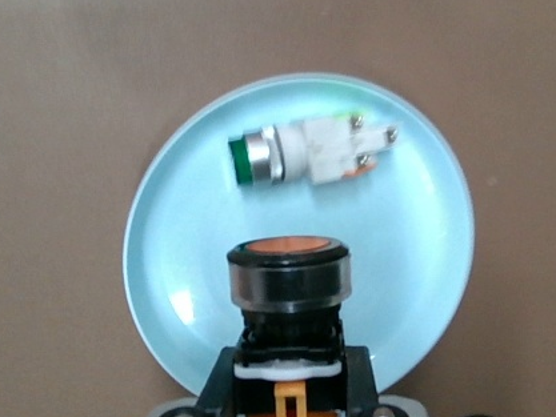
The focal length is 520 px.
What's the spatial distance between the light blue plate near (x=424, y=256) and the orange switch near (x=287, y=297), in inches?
about 7 in
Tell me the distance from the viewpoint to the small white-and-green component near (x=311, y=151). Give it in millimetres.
about 239 mm
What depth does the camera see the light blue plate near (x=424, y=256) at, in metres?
about 0.29 m
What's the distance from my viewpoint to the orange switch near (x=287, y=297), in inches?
about 5 in
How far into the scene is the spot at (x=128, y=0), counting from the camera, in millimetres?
about 243 mm
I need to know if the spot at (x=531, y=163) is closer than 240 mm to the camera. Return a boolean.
false
